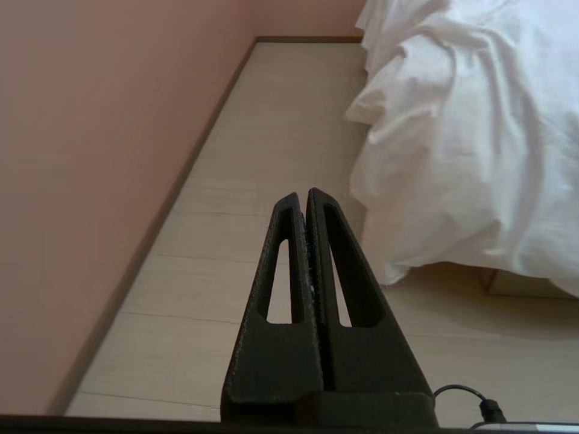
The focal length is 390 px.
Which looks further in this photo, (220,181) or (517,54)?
(220,181)

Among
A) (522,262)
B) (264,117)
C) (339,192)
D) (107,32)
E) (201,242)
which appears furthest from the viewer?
(264,117)

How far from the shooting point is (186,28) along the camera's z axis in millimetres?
1307

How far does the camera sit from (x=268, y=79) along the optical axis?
2119mm

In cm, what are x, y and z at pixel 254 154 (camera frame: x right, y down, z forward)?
(-13.5, -23.8, 148.7)

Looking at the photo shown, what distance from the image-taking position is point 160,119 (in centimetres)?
112.0

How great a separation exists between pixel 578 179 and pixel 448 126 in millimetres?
206

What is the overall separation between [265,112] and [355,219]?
32.35 inches

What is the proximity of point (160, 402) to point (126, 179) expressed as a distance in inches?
20.16

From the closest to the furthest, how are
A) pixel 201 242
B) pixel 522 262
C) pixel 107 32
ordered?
pixel 522 262 → pixel 107 32 → pixel 201 242

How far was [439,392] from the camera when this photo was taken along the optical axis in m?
0.762

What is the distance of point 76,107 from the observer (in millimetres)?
721

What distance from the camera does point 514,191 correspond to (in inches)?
25.22

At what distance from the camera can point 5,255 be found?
56.3cm

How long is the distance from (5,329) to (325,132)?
4.278 feet

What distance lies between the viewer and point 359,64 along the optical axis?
2.271 metres

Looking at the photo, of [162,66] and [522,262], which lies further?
[162,66]

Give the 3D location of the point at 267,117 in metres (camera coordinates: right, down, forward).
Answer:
(-0.099, -0.441, 1.743)

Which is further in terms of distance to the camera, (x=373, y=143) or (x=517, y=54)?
(x=373, y=143)

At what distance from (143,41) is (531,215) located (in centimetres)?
94.1

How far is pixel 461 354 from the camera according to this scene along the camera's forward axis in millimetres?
827

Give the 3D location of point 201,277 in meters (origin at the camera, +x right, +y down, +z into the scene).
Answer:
(-0.225, 0.154, 0.990)

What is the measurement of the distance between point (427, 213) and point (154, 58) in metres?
0.829
